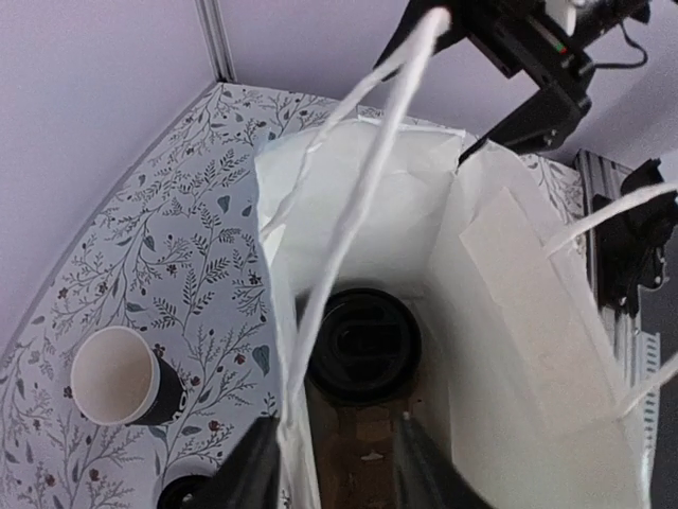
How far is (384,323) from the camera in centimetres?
25.3

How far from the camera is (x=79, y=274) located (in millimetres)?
424

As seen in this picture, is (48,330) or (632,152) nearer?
(48,330)

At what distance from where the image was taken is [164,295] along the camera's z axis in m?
0.407

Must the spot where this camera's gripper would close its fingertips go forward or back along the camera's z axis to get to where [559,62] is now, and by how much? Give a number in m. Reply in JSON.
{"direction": "forward", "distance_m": 0.053}

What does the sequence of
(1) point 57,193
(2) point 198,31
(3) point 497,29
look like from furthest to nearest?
(2) point 198,31 > (1) point 57,193 > (3) point 497,29

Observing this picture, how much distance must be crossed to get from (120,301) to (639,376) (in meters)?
0.669

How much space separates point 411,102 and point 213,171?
363 mm

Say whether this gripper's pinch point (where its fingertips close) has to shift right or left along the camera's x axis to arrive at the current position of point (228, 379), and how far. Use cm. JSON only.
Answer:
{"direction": "left", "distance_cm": 11.4}

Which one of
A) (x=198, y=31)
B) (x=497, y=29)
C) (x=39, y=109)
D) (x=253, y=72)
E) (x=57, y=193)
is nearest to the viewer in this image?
(x=497, y=29)

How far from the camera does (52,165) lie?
1.307 ft

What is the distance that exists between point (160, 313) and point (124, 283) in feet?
0.250

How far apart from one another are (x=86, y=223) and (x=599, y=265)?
769mm

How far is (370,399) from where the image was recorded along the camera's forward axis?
23.7 cm

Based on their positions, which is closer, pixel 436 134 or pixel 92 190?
pixel 436 134

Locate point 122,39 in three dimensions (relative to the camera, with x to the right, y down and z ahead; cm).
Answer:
(-33.5, -32.8, 43.2)

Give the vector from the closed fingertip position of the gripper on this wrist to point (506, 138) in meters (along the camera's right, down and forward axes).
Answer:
(0.092, -0.111, 0.080)

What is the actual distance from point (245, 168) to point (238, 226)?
0.107 metres

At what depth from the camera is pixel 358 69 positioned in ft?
1.958

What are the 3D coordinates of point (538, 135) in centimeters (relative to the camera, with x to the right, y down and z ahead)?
(10.8, -6.1, 16.6)

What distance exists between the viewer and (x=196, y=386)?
1.144 feet

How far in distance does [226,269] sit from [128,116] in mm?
338

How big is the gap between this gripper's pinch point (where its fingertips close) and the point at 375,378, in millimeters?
151

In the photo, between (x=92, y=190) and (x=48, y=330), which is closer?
(x=48, y=330)

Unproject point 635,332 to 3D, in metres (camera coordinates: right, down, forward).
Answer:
(0.395, 0.110, 0.355)

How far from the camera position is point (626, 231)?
0.372m

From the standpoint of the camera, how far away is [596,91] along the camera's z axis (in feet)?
1.466
